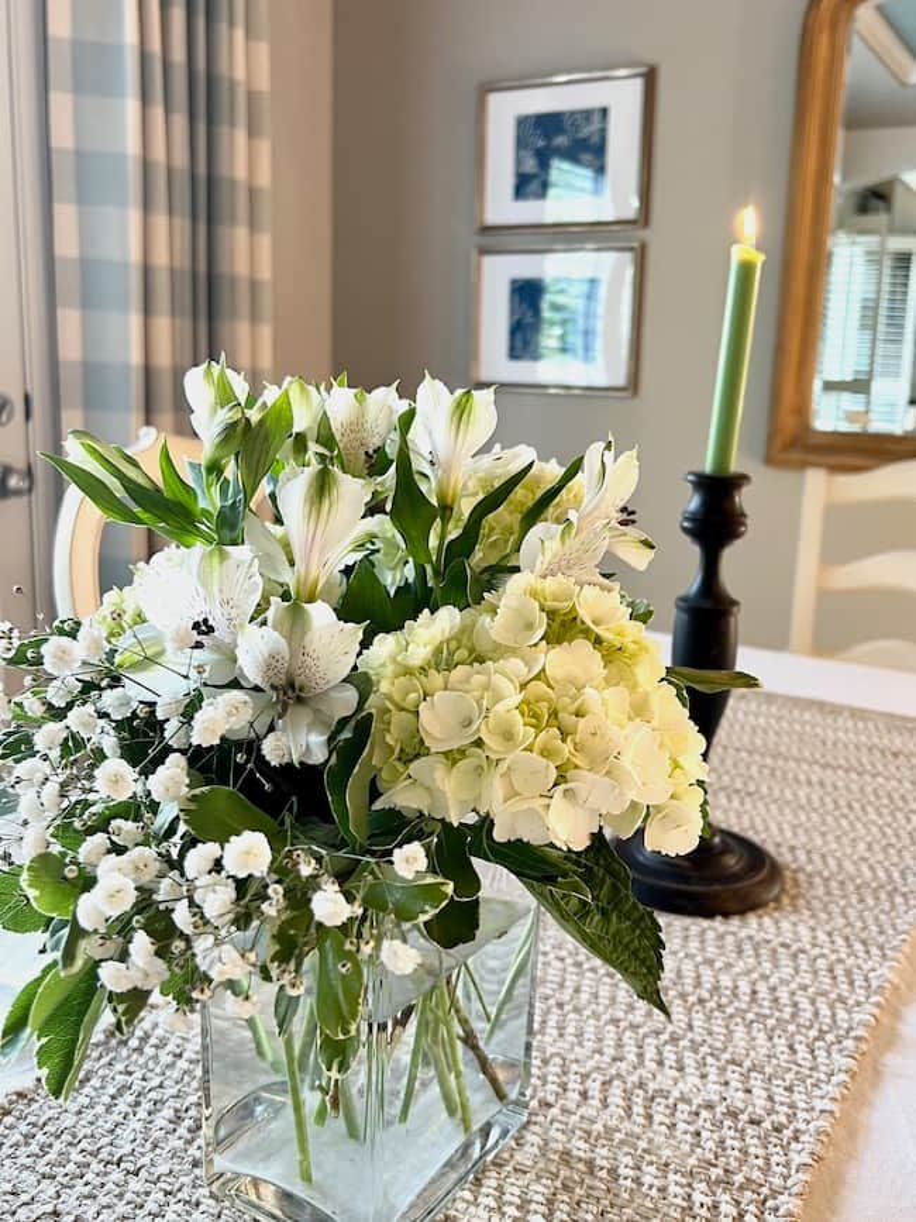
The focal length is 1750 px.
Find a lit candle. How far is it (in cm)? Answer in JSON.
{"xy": [734, 348], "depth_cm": 98.0}
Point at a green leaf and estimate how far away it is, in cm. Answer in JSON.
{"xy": [610, 921], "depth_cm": 72.3}
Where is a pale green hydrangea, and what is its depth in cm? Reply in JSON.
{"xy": [537, 719], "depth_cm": 68.1}
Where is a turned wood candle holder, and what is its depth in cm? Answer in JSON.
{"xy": [705, 649], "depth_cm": 100.6}
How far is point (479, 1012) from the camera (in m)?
0.794
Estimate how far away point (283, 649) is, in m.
0.676
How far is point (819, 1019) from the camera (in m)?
0.877
